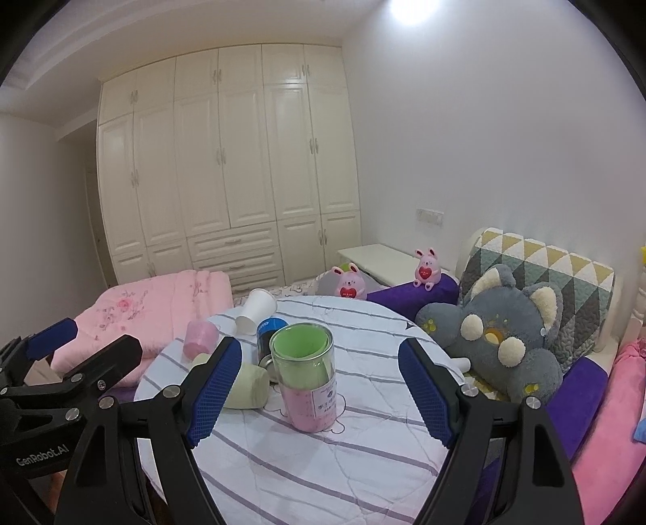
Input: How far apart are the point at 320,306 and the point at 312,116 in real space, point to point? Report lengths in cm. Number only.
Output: 195
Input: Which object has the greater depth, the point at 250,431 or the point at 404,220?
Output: point at 404,220
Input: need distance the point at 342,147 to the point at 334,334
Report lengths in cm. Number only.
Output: 202
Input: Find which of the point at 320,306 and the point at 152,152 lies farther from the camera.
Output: point at 152,152
